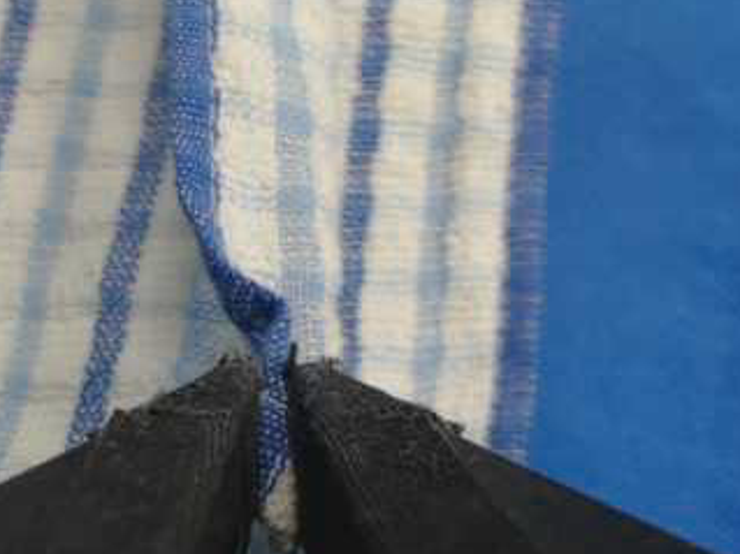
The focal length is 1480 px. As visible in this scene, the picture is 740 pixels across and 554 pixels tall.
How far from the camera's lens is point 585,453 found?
0.23 metres

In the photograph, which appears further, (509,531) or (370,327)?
(370,327)

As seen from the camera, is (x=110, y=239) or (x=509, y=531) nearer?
(x=509, y=531)

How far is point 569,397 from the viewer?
233mm

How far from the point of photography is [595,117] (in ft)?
0.81

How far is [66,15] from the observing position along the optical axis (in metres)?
0.24

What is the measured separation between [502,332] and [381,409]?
0.343 ft

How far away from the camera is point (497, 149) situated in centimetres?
24.4

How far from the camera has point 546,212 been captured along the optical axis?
0.794ft

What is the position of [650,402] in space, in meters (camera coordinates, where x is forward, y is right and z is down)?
(0.234, 0.043, 0.020)

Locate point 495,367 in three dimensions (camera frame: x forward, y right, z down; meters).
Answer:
(0.232, 0.019, 0.014)

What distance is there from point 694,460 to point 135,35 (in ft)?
0.36

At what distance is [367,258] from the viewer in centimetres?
23.5

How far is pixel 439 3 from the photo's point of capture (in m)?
0.25

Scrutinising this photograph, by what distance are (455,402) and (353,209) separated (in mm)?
35

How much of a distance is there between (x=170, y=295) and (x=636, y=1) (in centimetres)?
9.5

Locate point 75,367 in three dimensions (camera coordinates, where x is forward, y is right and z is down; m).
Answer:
(0.219, -0.044, 0.014)

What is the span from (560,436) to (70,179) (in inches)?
3.38

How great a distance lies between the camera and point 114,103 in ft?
0.77

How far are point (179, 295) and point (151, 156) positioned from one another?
2.4cm
